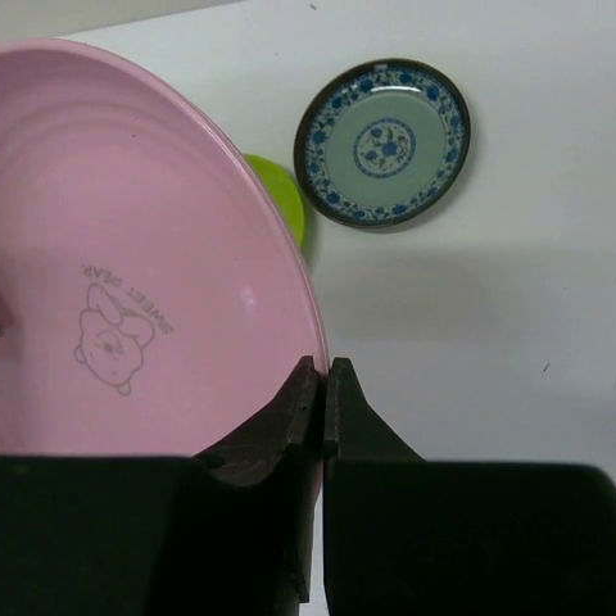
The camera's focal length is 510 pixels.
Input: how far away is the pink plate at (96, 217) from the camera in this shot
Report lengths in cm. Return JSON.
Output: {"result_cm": 16.9}
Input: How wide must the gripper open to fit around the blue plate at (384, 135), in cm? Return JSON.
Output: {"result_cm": 15.0}
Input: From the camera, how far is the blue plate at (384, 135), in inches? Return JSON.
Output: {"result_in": 17.0}
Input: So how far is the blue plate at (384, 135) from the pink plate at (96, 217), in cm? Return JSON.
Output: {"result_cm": 31.0}
